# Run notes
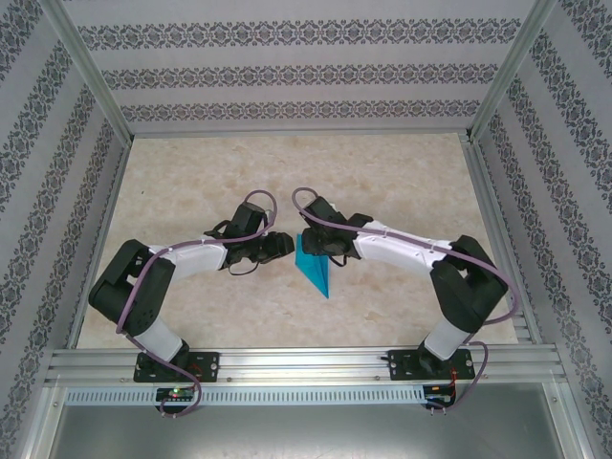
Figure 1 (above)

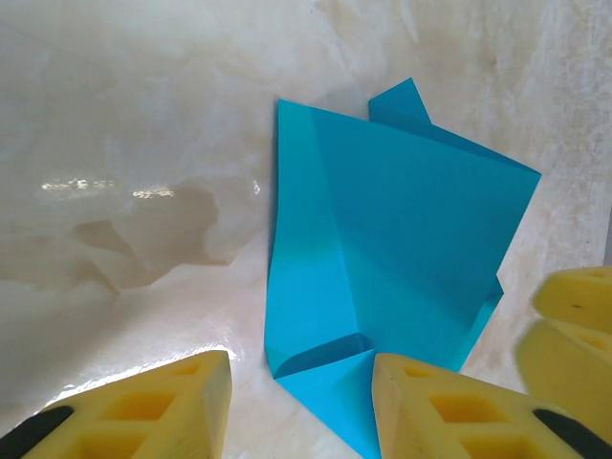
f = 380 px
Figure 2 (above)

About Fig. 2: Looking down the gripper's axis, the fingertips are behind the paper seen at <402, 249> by 4.9 centimetres.
